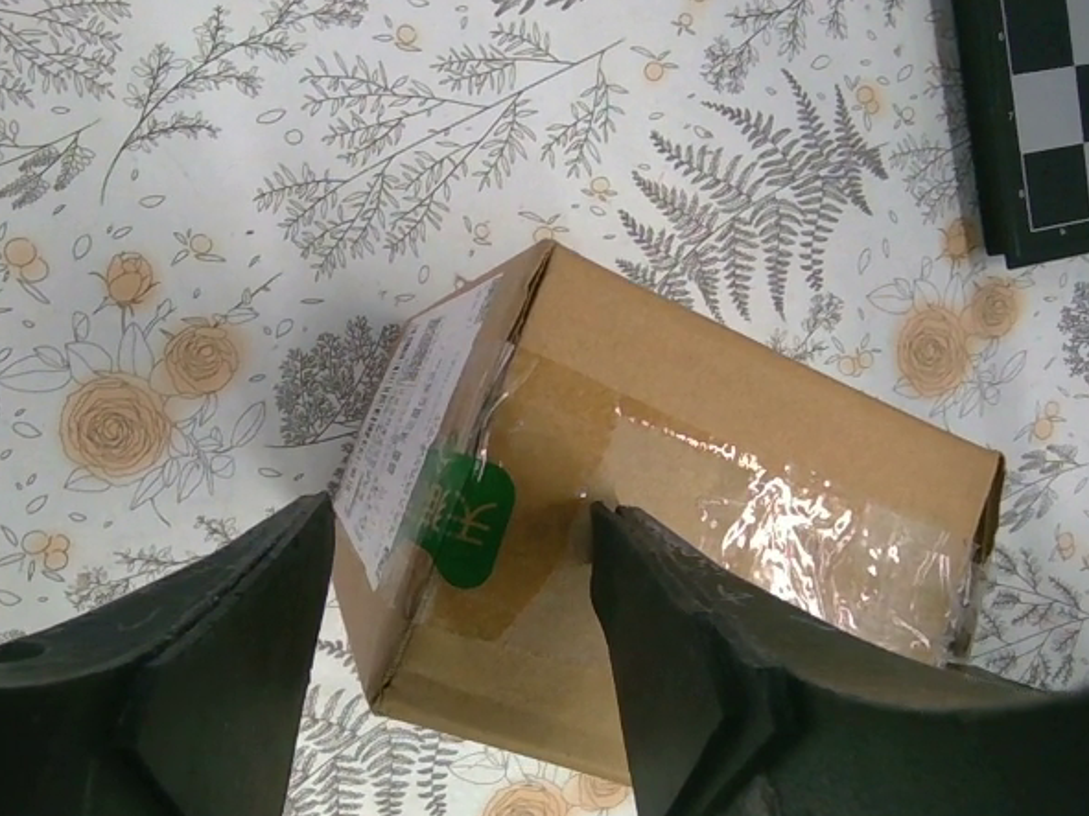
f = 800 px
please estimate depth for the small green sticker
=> 14.6 cm
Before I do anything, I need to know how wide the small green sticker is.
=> 1.7 cm
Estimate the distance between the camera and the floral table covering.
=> 29.2 cm
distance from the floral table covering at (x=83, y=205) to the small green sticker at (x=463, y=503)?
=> 22.5 cm
